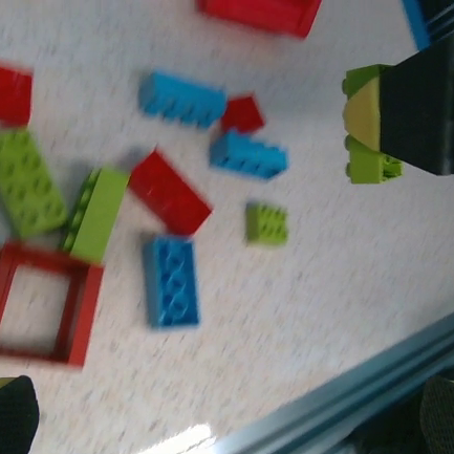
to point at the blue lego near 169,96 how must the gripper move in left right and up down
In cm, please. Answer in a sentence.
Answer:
Go 4.7 cm to the left and 3.7 cm up.
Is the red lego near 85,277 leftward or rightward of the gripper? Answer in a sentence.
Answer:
I'd say left.
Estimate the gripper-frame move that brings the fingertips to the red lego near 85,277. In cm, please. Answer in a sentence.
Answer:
The fingertips will meet the red lego near 85,277 after a gripper-frame move of 8.9 cm to the left, 5.4 cm down and 14.5 cm forward.
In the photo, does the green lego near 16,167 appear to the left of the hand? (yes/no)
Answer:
yes
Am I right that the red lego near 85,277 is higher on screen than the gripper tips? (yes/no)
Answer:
Yes.
